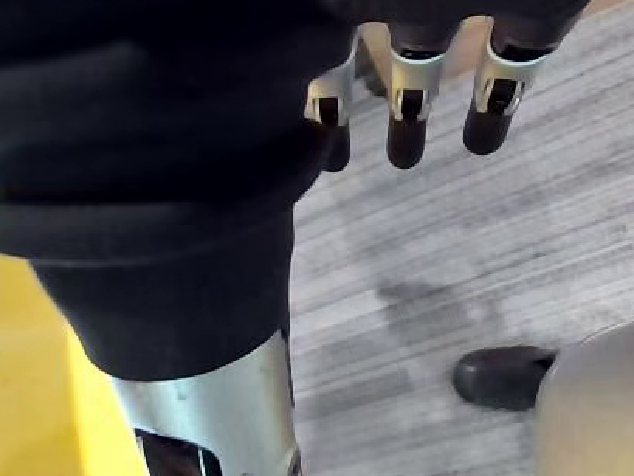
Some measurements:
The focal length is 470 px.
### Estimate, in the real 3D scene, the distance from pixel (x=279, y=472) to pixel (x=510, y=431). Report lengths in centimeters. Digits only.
53.8

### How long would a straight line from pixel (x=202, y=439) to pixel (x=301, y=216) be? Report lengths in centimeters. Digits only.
63.2

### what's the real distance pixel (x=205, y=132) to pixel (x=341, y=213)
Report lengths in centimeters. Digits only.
62.2

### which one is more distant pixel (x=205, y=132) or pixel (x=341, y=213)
pixel (x=341, y=213)

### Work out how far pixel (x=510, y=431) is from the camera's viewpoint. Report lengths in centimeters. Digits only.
52.6

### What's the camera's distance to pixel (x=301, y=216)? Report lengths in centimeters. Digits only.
69.6

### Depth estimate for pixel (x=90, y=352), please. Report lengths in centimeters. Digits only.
6.4

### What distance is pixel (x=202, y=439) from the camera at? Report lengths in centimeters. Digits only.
6.7

